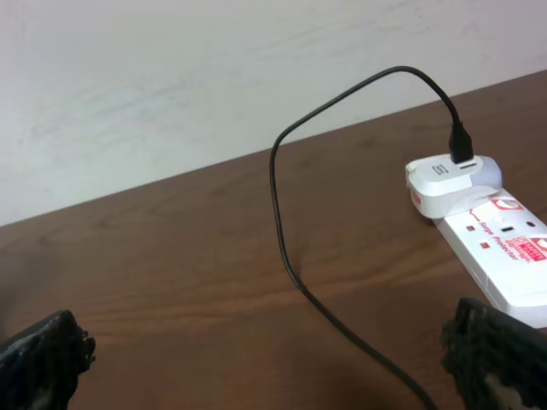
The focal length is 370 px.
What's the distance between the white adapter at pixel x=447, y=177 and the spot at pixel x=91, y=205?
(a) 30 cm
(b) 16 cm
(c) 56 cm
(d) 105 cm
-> c
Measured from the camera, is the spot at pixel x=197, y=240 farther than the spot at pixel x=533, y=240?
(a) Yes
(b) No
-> a
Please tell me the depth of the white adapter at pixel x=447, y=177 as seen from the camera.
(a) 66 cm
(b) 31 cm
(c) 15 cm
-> b
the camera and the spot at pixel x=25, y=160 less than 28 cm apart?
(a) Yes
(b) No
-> b
